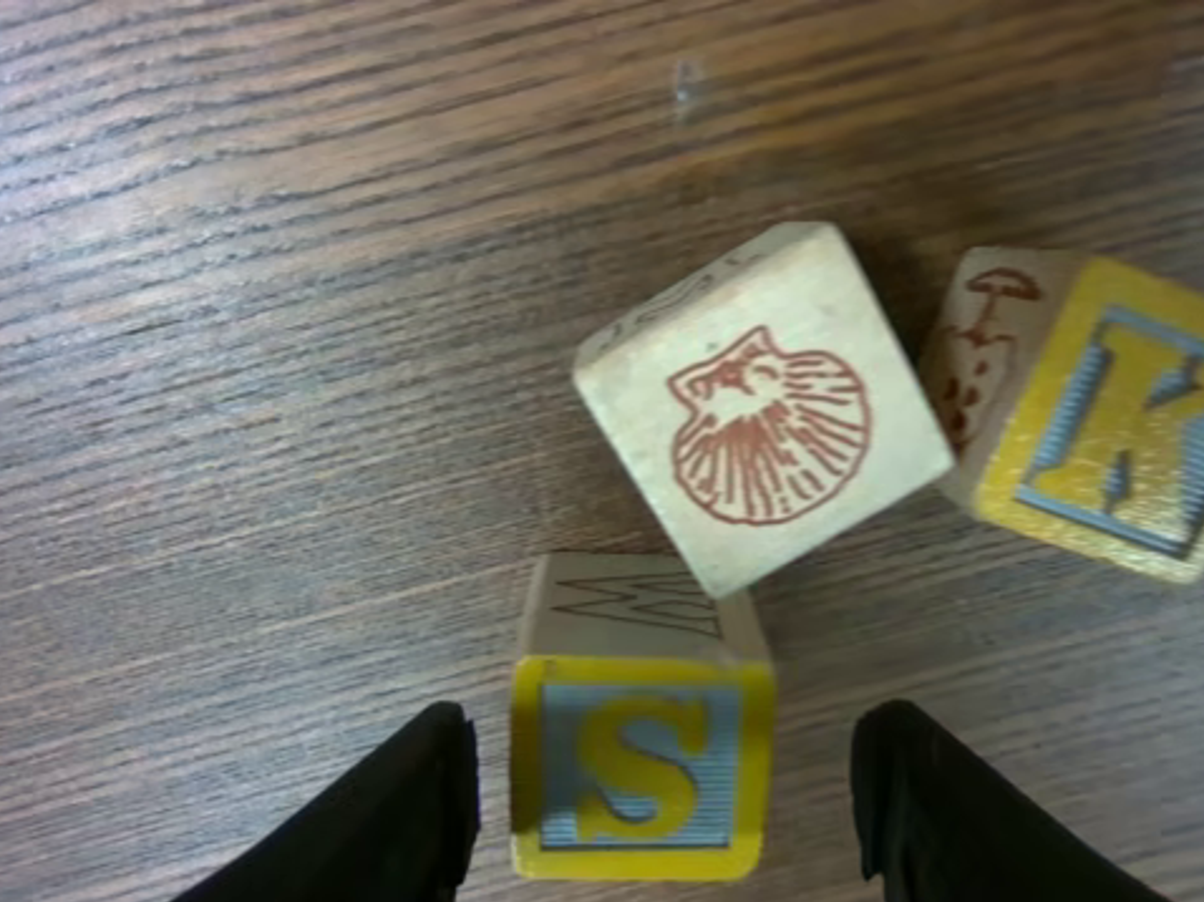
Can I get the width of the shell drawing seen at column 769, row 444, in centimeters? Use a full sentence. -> Edge to edge, the shell drawing seen at column 769, row 444 spans 2.1 cm.
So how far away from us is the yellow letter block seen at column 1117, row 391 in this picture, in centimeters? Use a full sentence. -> Relative to the camera, the yellow letter block seen at column 1117, row 391 sits at a depth of 8.5 cm.
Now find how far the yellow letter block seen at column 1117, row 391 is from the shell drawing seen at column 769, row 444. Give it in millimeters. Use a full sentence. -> Between the shell drawing seen at column 769, row 444 and the yellow letter block seen at column 1117, row 391, the distance is 37 mm.
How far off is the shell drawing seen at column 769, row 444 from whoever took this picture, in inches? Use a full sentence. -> From the lens, the shell drawing seen at column 769, row 444 is about 3.3 in away.
